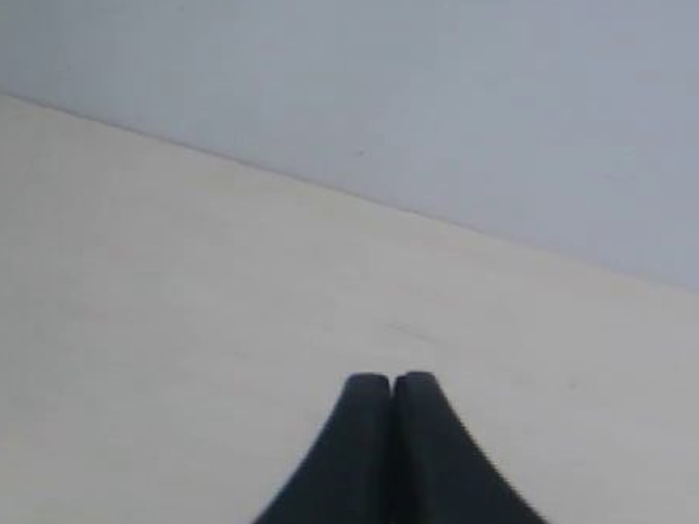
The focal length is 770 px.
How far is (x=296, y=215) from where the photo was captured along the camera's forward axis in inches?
24.82

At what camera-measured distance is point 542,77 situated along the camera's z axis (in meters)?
0.558

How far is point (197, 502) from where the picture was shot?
0.431m

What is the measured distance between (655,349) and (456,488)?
0.560 metres

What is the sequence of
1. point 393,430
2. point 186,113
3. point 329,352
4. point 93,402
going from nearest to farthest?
point 393,430, point 93,402, point 329,352, point 186,113

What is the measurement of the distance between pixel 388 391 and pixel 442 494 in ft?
0.092

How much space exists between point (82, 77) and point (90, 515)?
1.221 feet

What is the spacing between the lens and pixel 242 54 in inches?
23.51

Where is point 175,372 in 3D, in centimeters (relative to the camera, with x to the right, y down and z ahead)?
(-10.8, 6.8, 49.1)

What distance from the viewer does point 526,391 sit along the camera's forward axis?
53.6 centimetres

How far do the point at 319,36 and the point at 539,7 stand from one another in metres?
0.162

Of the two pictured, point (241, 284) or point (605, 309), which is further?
point (605, 309)

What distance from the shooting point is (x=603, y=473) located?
1.632ft

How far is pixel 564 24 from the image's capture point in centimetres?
52.9

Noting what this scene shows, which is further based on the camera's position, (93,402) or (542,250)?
(542,250)

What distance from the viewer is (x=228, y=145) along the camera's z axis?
25.77 inches

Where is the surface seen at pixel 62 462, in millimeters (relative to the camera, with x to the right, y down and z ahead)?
(-154, 107, 435)

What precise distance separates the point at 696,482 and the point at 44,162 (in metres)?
0.526

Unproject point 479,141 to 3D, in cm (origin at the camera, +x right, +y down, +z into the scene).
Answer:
(10.3, -9.5, 60.3)

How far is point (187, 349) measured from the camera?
1.663ft

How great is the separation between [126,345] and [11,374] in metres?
0.066

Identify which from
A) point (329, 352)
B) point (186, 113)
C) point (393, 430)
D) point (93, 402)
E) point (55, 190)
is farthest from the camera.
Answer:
point (186, 113)

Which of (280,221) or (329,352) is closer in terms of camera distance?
(329,352)
